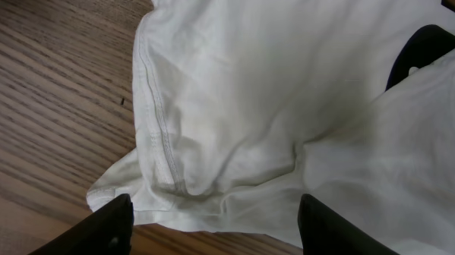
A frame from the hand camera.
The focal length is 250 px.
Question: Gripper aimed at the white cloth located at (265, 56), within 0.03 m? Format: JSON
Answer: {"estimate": false}

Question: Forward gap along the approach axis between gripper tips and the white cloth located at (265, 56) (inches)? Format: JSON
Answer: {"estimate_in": 3}

